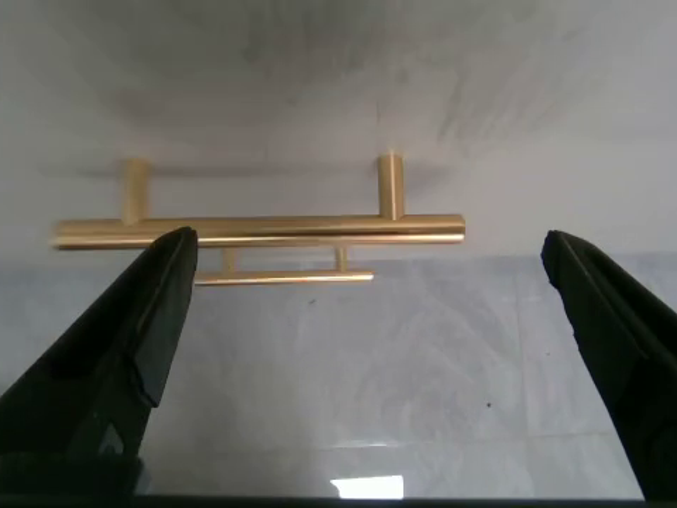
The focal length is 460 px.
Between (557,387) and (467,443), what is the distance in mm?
138

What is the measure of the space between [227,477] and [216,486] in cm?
1.7

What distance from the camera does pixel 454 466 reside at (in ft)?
1.860

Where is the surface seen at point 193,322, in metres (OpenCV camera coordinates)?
(-0.177, 0.084, 0.565)

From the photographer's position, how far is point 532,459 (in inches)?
22.61

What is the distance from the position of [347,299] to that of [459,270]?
15.0 cm

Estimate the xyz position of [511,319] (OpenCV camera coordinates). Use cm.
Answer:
(22.4, 8.5, 59.6)

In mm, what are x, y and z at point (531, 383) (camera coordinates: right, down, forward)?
(245, 164, 585)

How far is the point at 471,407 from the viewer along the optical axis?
0.576m

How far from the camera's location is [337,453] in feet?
1.831

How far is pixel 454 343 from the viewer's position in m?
0.587

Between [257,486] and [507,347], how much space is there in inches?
13.95

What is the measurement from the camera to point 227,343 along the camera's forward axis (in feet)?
1.855

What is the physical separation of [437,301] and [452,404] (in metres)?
0.129

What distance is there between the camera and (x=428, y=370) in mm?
579

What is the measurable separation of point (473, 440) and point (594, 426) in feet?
0.524

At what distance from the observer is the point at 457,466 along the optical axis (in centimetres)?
56.7

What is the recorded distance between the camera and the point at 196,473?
1.816ft
